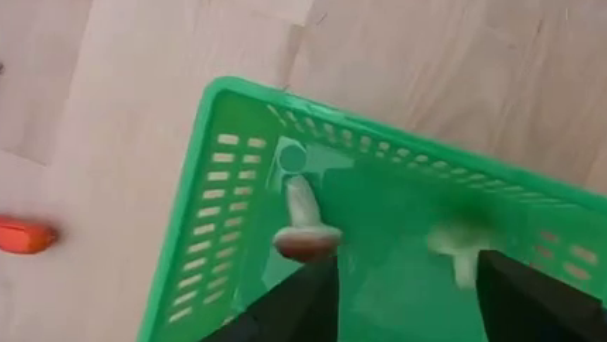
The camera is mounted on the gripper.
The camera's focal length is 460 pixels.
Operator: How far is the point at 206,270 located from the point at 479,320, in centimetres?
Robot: It's about 12.4 centimetres.
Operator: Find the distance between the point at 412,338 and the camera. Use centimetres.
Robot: Close to 20.6 centimetres.
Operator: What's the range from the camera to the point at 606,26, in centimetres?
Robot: Somewhere near 18.6 centimetres.
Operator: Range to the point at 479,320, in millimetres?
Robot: The point at 479,320 sits about 200 millimetres away.
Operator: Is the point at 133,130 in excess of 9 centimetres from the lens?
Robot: yes
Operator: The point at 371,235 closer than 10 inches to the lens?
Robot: yes
